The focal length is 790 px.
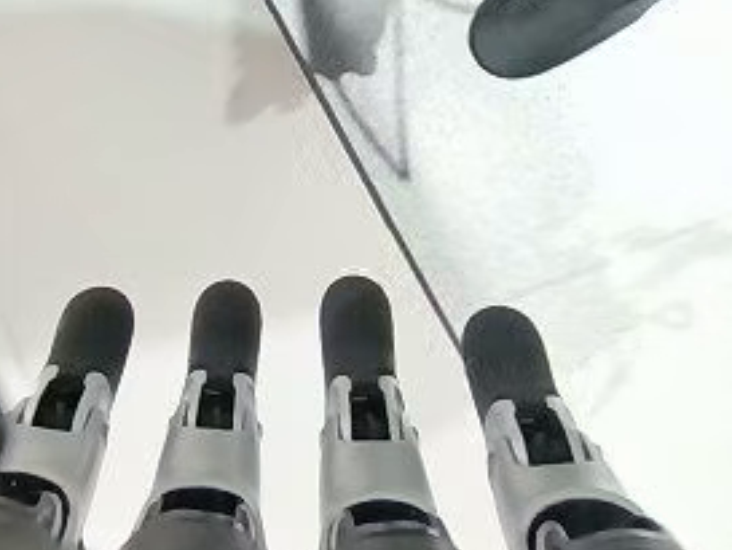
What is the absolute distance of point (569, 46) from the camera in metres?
0.519

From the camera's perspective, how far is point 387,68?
561 millimetres

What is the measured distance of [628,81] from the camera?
54.3 centimetres

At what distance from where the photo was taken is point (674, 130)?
1.797 ft

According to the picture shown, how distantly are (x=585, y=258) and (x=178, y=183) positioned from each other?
0.338 meters

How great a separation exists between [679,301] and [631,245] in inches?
2.00

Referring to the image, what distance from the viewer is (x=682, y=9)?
527mm

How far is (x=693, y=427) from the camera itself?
0.608 metres

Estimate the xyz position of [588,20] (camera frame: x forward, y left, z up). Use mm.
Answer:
(503, -125, 147)

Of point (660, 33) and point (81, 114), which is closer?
point (81, 114)

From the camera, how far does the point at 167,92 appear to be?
13.60 inches

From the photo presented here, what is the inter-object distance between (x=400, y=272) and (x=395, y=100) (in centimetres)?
13.6

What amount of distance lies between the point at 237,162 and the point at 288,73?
0.102m

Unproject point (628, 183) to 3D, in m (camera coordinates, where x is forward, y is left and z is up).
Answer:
(0.562, -0.166, 0.058)

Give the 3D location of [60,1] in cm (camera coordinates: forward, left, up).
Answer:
(29.8, 11.8, 10.6)

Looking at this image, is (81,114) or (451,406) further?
(451,406)

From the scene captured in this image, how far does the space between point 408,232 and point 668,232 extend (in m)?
0.167

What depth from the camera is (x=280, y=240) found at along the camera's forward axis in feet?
1.287

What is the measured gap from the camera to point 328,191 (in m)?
0.452

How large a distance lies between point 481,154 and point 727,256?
6.65 inches

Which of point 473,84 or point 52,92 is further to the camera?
point 473,84
